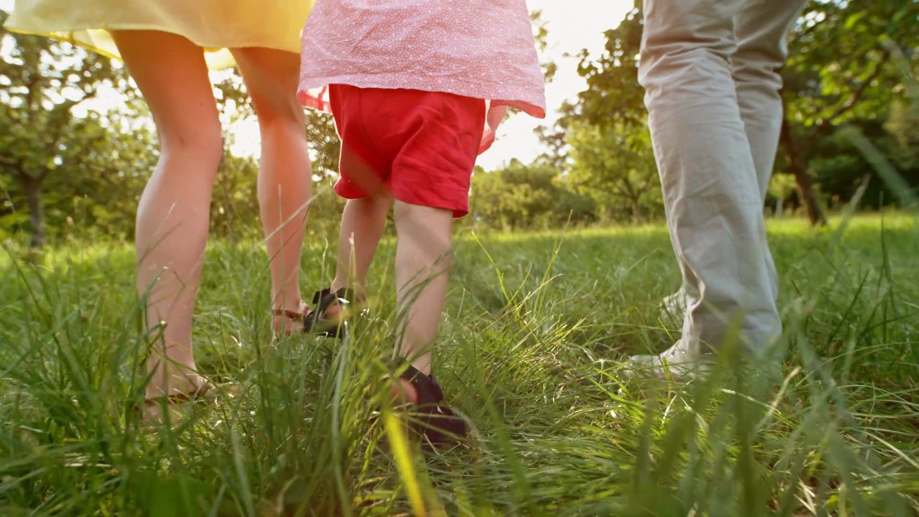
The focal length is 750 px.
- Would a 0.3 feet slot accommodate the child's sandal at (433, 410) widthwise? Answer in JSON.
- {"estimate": true}
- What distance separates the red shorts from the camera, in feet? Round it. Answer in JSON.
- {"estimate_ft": 4}
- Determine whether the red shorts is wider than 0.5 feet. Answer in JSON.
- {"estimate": true}
